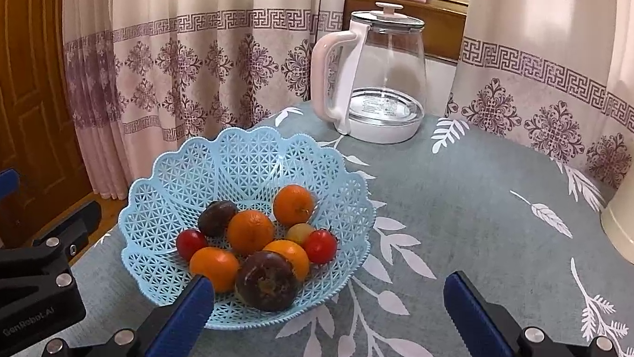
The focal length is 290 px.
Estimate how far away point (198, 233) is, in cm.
22.7
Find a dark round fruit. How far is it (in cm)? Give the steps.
Position in the image: (265, 282)
Edge pixels: (238, 271), (298, 291)
Size in the image = sqrt((298 - 238)**2 + (291 - 271)**2) = 63 px
Real size ~ 4.2 cm
Distance = focal length * real size / size in the image = 290 * 4.2 / 63 = 19.3 cm
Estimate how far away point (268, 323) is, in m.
0.153
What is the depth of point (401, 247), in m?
0.269
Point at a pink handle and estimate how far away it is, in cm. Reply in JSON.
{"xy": [320, 56], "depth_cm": 34.0}
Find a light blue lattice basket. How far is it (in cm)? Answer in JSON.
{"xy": [242, 166], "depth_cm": 30.5}
